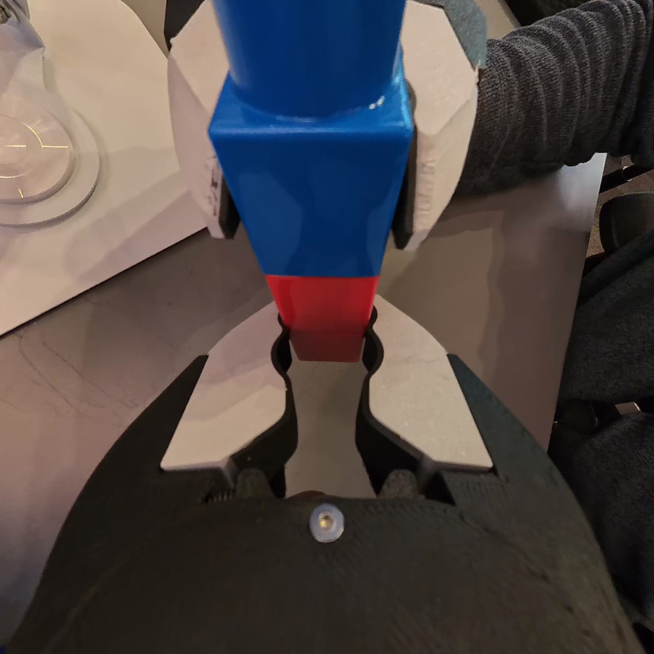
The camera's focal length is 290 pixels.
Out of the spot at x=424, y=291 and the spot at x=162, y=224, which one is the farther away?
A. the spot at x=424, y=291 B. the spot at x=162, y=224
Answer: A. the spot at x=424, y=291
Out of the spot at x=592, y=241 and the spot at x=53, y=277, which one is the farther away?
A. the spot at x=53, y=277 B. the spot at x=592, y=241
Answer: B. the spot at x=592, y=241
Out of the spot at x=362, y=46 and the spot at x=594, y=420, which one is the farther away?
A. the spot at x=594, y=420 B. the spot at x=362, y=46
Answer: A. the spot at x=594, y=420
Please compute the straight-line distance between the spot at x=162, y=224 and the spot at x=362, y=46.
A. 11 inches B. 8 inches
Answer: B. 8 inches
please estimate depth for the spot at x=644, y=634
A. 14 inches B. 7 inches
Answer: A. 14 inches
